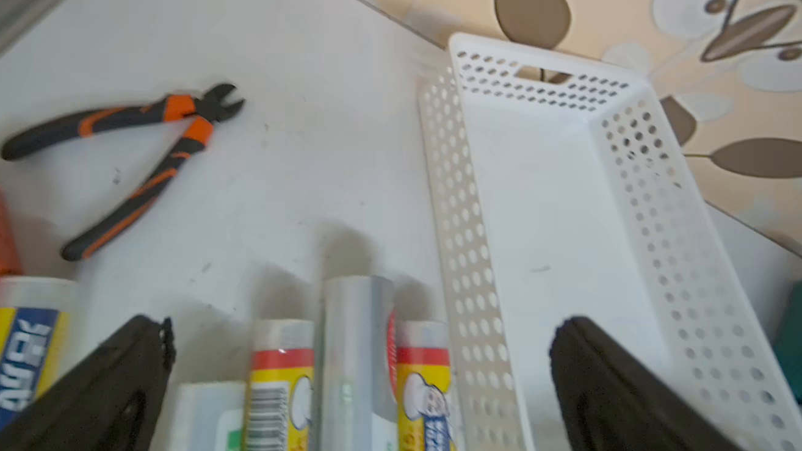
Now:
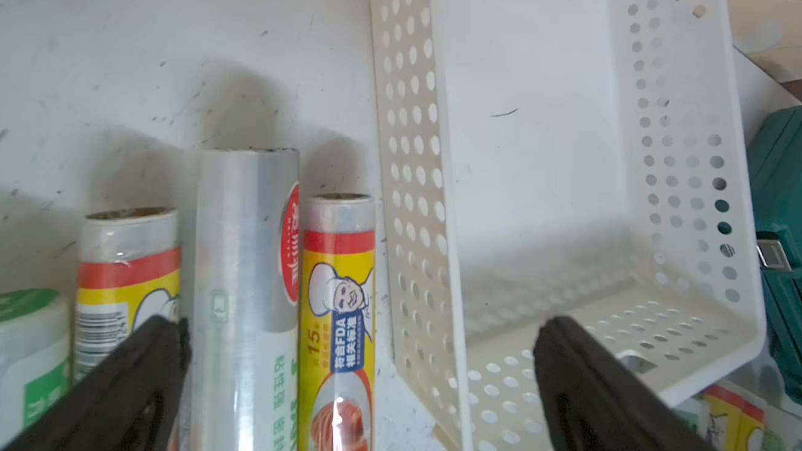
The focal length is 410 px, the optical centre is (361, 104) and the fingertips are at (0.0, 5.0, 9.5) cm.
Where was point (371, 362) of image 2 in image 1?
out of view
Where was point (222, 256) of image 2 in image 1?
[345, 354]
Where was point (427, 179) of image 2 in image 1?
[485, 303]
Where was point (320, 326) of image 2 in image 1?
[413, 429]
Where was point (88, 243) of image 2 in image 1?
[260, 337]
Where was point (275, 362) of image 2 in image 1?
[386, 446]
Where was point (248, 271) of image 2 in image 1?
[365, 364]
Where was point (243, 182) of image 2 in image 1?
[359, 298]
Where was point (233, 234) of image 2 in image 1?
[353, 337]
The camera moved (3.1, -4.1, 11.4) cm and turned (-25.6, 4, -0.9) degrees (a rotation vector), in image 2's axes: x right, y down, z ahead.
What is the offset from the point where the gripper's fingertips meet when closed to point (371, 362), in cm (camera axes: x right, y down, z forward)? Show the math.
Match in image 1: out of view, so can't triangulate
Estimated depth ≈ 21.4 cm
Right of the camera ≈ 0.5 cm
Down from the camera ≈ 12.6 cm
From the fingertips = (right, down, depth) - fingertips = (0.5, 12.6, 21.4) - (0.0, 5.0, 9.5) = (0.5, 7.6, 11.9) cm
Would the fingertips close on that exact spot? no
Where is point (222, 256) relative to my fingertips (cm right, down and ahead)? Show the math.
Match in image 1: (345, 354)
Lens distortion: small, but non-square pixels can throw off triangulation
Estimated depth ≈ 17.9 cm
Right of the camera ≈ -6.1 cm
Down from the camera ≈ 6.2 cm
From the fingertips = (right, down, depth) - fingertips = (-6.1, 6.2, 17.9) - (0.0, 5.0, 9.5) = (-6.1, 1.2, 8.4) cm
Would the fingertips close on that exact spot? no
